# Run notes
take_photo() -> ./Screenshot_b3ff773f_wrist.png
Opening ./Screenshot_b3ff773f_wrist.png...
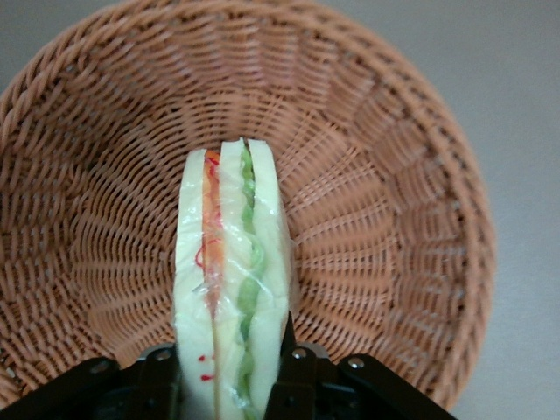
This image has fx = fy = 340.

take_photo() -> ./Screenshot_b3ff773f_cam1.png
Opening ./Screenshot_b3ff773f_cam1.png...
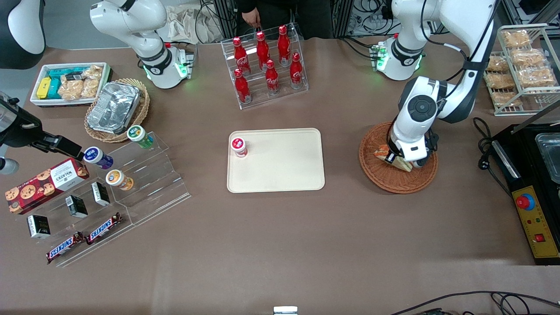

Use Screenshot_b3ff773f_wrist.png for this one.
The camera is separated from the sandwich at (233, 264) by 5.0 in.
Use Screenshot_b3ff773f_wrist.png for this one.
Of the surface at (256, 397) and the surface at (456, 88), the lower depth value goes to the surface at (256, 397).
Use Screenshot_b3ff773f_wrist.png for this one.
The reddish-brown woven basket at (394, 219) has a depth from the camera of 8.3 in.
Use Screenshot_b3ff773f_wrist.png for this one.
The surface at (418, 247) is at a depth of 7.8 in.
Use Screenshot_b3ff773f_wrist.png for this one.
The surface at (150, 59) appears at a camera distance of 7.5 in.
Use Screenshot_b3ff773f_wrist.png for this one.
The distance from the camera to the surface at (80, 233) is 9.0 in.
